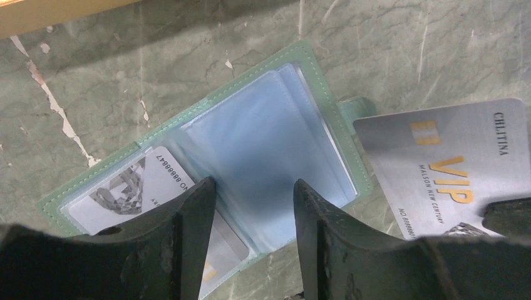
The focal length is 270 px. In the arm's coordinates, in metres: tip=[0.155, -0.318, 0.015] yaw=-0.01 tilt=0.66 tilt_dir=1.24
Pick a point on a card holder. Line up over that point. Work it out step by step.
Card holder: pixel (250, 137)
Where the gripper would land: (253, 183)
Error right in the image ≈ -0.002 m
Error up in the image ≈ 0.026 m
Image right, in the arm's axes = (cos(yaw), sin(yaw)) = (cos(-0.01), sin(-0.01)) = (1.000, -0.010)
Image up, in the arm's axes = (-sin(yaw), cos(yaw)) = (0.010, 1.000)
Move = error right · image right + error up · image up = -0.002 · (1.000, -0.010) + 0.026 · (0.010, 1.000) = (-0.002, 0.026) m
Goal = tip + move = (0.155, -0.318) + (-0.002, 0.026) = (0.153, -0.292) m
Length of the move = √((-0.002)² + 0.026²) = 0.026 m
Lined up before the move (within 0.02 m)? 0.026 ≥ 0.02, so no
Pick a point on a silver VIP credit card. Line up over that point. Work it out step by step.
Silver VIP credit card: pixel (451, 162)
Where the gripper would land: (253, 183)
Error right in the image ≈ 0.065 m
Error up in the image ≈ 0.027 m
Image right, in the arm's axes = (cos(yaw), sin(yaw)) = (cos(-0.01), sin(-0.01)) = (1.000, -0.010)
Image up, in the arm's axes = (-sin(yaw), cos(yaw)) = (0.010, 1.000)
Move = error right · image right + error up · image up = 0.065 · (1.000, -0.010) + 0.027 · (0.010, 1.000) = (0.065, 0.026) m
Goal = tip + move = (0.155, -0.318) + (0.065, 0.026) = (0.220, -0.292) m
Length of the move = √(0.065² + 0.026²) = 0.070 m
Lined up before the move (within 0.02 m)? 0.070 ≥ 0.02, so no
